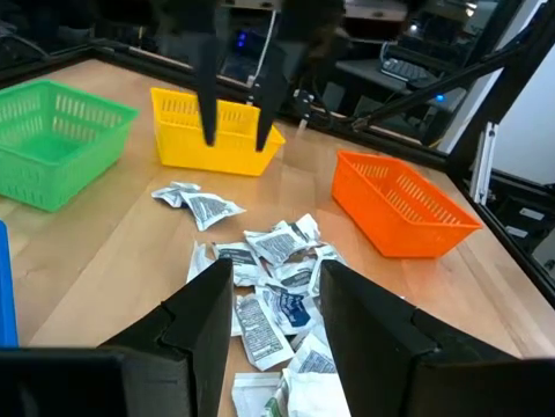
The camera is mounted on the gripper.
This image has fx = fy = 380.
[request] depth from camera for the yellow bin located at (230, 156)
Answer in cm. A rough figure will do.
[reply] Around 44 centimeters.
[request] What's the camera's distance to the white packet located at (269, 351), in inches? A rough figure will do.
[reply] Around 10 inches.
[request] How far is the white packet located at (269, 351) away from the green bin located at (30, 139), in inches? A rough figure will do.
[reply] Around 13 inches.
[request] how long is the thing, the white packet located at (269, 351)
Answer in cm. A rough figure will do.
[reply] Around 5 centimeters.
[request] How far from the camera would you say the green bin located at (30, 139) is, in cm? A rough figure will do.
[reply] Around 39 centimeters.
